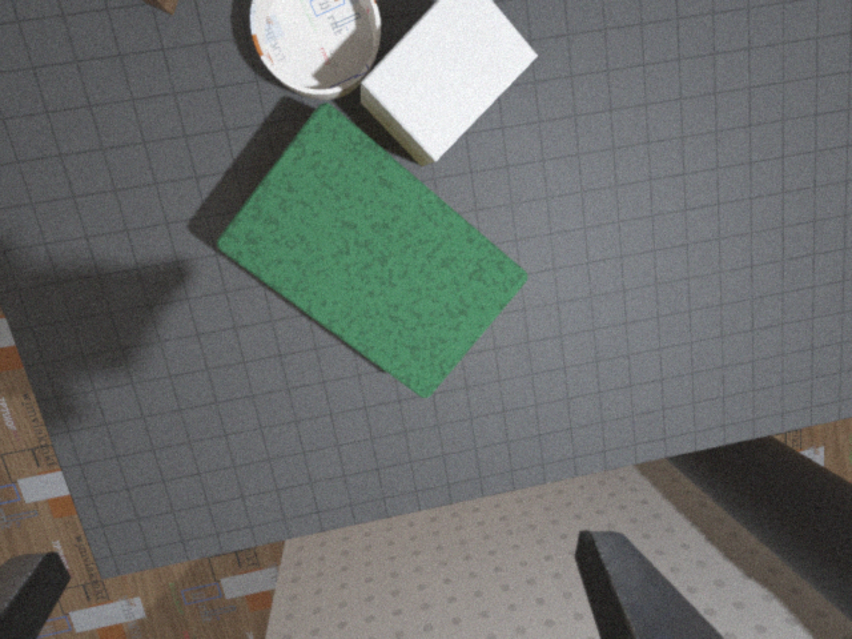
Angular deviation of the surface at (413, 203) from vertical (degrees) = 90 degrees
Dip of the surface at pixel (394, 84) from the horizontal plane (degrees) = 0 degrees
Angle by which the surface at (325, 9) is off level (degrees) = 0 degrees
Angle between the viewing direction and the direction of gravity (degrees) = 15 degrees
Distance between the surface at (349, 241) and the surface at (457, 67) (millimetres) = 80 mm
